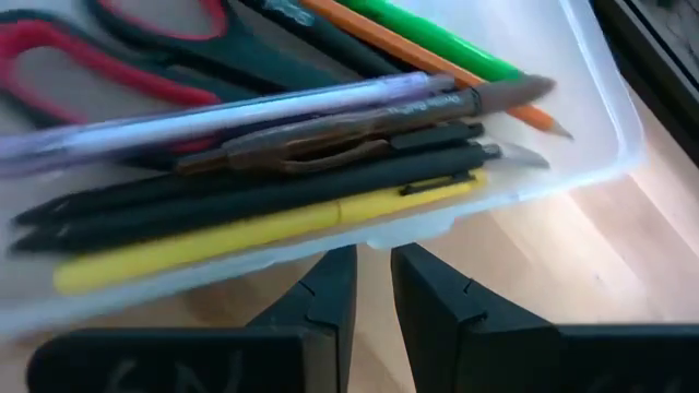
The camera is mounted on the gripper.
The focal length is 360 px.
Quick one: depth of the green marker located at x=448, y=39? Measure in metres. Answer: Around 0.117 m.
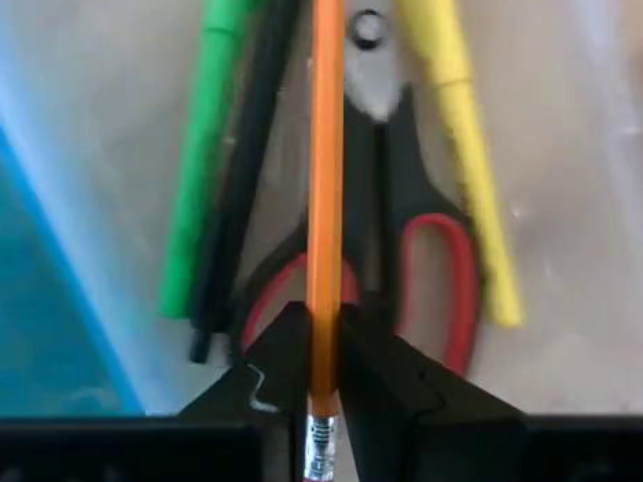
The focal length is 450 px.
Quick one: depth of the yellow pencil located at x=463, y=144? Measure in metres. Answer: Around 0.132 m.
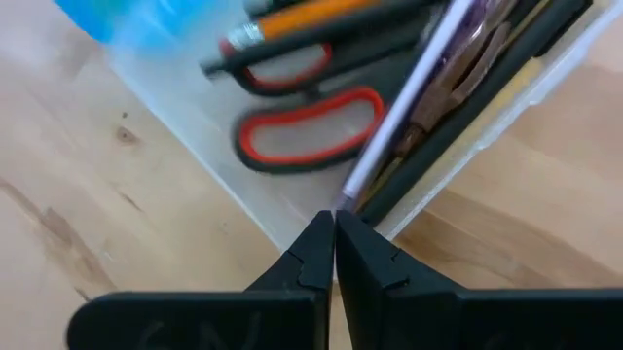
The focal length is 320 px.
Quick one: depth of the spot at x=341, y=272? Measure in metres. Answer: Around 0.093 m.
